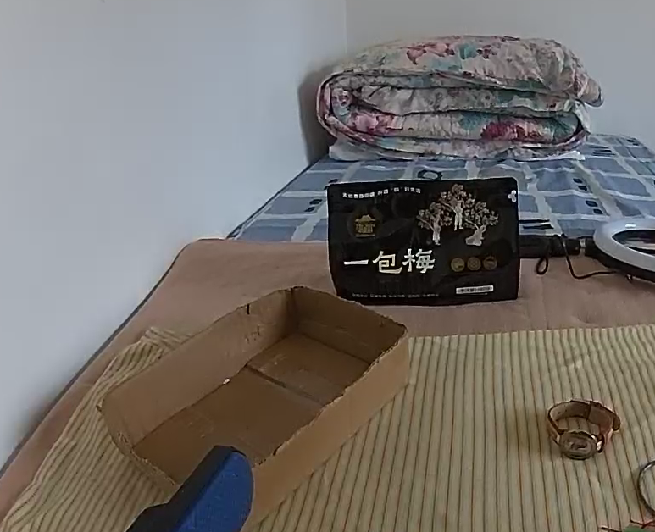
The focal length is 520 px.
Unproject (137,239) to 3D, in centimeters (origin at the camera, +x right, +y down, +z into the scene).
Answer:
(-28.2, -4.2, 73.3)

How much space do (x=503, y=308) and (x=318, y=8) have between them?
46.12 inches

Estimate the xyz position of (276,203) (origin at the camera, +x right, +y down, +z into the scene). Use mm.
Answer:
(-113, -134, 1126)

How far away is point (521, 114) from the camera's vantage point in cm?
125.5

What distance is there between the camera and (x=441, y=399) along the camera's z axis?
1.533 feet

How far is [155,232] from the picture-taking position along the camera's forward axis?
0.78 meters

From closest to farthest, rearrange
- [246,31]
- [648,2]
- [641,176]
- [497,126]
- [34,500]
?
[34,500] < [246,31] < [641,176] < [497,126] < [648,2]

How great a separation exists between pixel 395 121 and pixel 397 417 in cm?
101.2

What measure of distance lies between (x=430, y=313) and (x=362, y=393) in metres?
0.21

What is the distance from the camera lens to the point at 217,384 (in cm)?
51.7

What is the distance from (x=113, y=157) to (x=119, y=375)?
28.8 centimetres

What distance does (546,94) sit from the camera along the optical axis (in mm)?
1193

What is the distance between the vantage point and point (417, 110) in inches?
51.61

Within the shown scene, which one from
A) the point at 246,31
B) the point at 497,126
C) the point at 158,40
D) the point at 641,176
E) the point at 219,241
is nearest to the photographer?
the point at 158,40

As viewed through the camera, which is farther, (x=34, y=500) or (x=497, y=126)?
(x=497, y=126)

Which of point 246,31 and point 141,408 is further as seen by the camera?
point 246,31

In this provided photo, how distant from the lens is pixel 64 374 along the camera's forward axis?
22.71 inches

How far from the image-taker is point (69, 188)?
58.7 centimetres

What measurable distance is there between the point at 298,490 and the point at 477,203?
392mm

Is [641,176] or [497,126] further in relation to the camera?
[497,126]

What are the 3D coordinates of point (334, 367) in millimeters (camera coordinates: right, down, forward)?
(5, 101, 524)

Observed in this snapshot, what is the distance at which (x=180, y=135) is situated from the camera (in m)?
0.82

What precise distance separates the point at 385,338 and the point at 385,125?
3.079 feet
